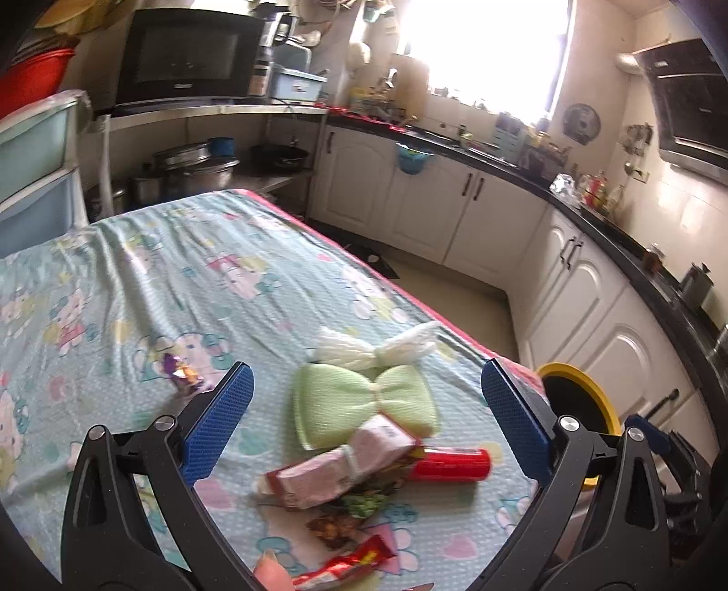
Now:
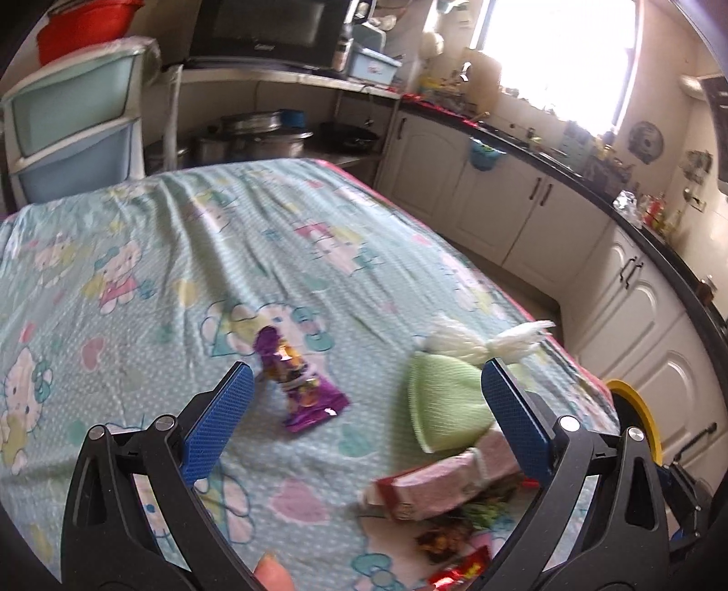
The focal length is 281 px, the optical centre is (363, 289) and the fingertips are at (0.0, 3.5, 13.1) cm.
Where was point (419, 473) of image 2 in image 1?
[298, 467]
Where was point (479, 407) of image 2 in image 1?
[355, 408]
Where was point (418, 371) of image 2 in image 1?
[302, 380]
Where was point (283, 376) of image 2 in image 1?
[185, 391]
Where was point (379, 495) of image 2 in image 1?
[269, 486]
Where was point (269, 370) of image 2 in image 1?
[177, 387]
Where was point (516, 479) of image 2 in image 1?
[398, 473]
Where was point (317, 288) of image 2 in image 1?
[223, 316]
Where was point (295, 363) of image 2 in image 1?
[191, 380]
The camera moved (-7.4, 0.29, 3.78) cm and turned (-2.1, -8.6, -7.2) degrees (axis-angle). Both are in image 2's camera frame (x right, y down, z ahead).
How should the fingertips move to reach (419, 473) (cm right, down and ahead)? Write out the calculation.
Match in image 1: (298, 467)
Lens distortion: too large to triangulate
Estimated depth: about 15.0 cm
Right of the camera: about 3.6 cm
Down from the camera: about 11.9 cm
From the fingertips = (right, down, depth) - fingertips = (3.6, 11.9, 15.0) - (0.0, 3.5, 13.1) = (3.6, 8.4, 1.9) cm
Between the fingers? no
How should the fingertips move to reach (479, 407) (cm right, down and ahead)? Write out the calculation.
Match in image 1: (355, 408)
Lens distortion: too large to triangulate
Estimated depth: about 19.1 cm
Right of the camera: about 9.0 cm
Down from the camera: about 9.2 cm
From the fingertips = (right, down, depth) - fingertips = (9.0, 9.2, 19.1) - (0.0, 3.5, 13.1) = (9.0, 5.7, 6.0) cm
Between the fingers? no
